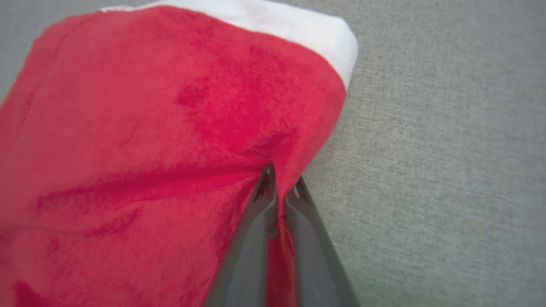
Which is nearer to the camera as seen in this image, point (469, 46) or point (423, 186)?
point (423, 186)

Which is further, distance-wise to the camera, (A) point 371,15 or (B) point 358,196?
(A) point 371,15

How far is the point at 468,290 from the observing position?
0.082 m

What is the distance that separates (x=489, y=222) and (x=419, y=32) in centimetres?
11.0

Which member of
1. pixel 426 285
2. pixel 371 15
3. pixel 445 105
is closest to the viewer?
pixel 426 285

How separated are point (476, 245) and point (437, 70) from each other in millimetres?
90

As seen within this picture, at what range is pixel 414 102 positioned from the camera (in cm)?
10.9

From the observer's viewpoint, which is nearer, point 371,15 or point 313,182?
point 313,182

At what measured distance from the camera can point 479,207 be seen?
0.091 m

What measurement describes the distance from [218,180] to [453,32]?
16.2cm

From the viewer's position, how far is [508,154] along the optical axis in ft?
0.315

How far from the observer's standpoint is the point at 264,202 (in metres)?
0.077

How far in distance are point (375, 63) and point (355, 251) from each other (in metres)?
0.101

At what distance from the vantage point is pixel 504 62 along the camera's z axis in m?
0.112

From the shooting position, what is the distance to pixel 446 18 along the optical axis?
0.413ft

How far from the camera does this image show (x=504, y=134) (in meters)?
0.099

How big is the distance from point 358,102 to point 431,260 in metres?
0.080

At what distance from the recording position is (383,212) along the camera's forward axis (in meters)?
0.095

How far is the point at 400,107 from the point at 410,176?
0.120ft

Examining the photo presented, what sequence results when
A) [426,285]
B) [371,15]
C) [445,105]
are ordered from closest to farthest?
[426,285] < [445,105] < [371,15]

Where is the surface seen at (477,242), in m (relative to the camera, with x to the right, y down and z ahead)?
(0.089, 0.039, 0.087)

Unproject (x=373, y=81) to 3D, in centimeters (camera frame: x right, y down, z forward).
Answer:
(5.6, -4.0, 11.5)

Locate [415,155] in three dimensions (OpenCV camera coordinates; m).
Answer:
(0.069, 0.001, 0.101)
